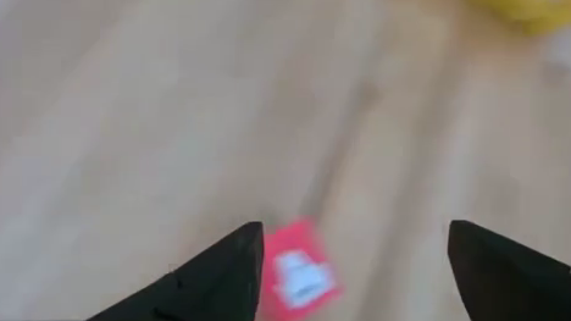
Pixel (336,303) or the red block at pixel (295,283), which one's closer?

The red block at pixel (295,283)

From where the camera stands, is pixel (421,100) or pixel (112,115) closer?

Pixel (112,115)

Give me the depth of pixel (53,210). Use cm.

18.6 cm

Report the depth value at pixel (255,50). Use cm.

24.4 cm

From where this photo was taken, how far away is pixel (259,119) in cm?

23.0 cm

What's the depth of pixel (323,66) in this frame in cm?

25.6 cm

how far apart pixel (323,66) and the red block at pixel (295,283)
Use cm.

14.4 cm

